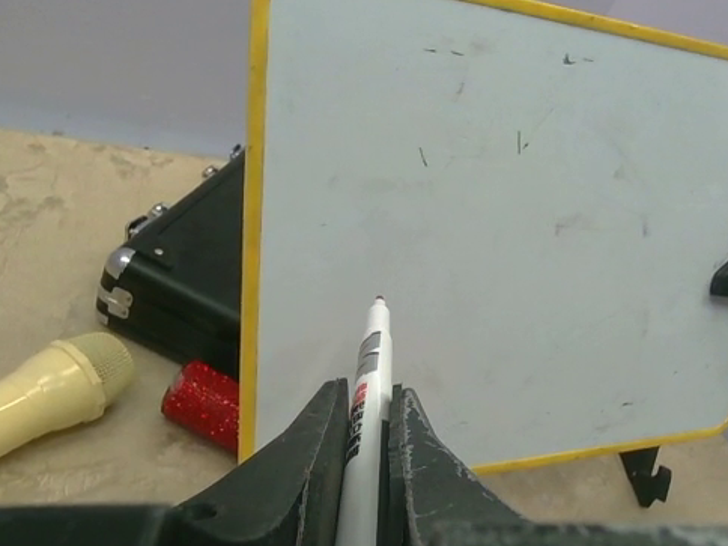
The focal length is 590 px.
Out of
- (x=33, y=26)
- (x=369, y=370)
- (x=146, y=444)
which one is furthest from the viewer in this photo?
(x=33, y=26)

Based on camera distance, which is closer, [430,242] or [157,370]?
[430,242]

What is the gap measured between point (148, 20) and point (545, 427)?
526 millimetres

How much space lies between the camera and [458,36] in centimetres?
22.7

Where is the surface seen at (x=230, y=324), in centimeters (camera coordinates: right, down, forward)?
(-8.7, 3.4, 38.8)

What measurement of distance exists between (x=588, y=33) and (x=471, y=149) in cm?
7.1

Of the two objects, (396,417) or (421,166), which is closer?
(396,417)

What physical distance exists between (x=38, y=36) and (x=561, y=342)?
1.732ft

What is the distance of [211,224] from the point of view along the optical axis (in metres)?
0.456

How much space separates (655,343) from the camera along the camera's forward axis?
30.3cm

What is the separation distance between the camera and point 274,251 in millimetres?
223

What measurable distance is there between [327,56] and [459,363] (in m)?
0.139

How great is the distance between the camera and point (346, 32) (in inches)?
8.40

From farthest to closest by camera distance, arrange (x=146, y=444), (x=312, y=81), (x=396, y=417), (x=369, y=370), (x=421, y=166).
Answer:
(x=146, y=444) > (x=421, y=166) > (x=312, y=81) > (x=369, y=370) > (x=396, y=417)

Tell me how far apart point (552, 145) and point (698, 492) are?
492 mm

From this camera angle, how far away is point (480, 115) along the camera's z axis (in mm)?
239

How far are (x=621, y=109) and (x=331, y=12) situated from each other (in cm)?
13.8

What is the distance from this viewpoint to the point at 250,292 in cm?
22.4

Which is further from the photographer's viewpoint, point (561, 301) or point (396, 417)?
point (561, 301)

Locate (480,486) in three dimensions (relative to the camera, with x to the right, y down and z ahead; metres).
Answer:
(0.018, 0.032, 0.086)

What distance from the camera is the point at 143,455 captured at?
0.350 meters

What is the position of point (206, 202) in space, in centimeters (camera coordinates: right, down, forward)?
(-12.4, -5.6, 47.8)

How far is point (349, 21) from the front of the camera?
0.698 ft
